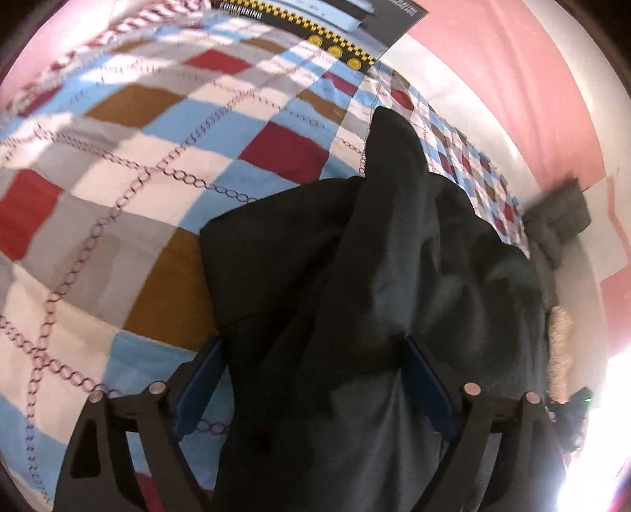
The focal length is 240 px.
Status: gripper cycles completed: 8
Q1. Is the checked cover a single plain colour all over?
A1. No, it has a pattern of many different coloured squares.

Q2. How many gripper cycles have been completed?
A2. The gripper has completed 8 cycles.

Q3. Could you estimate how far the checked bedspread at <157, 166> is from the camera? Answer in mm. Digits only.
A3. 133

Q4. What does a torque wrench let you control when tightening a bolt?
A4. How much torque is applied.

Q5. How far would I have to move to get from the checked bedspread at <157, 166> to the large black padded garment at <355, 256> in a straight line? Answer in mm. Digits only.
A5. 146

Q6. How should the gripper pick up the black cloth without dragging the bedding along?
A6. Pinch a raised fold and lift gently.

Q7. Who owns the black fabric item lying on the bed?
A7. Can't tell from the photo.

